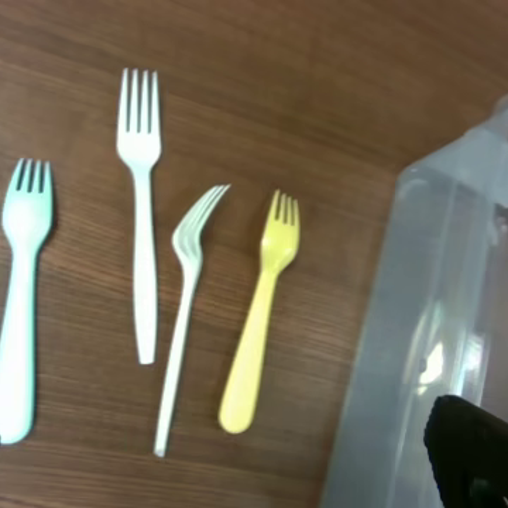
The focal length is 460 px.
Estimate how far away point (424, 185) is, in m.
0.320
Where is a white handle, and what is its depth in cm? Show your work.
Position in the image: (11, 395)
Endpoints: (11, 443), (15, 252)
Size in the image = sqrt((15 - 11)**2 + (443 - 252)**2) = 191 px
Real size ~ 10.3 cm
Depth = focal length * real size / size in the image = 460 * 10.3 / 191 = 24.8 cm
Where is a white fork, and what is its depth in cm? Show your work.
Position in the image: (137, 113)
Endpoints: (138, 75), (138, 359)
Size in the image = 359 - 75 = 284 px
Real size ~ 18.2 cm
Depth = focal length * real size / size in the image = 460 * 18.2 / 284 = 29.5 cm
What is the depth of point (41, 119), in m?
0.277
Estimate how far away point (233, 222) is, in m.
0.307
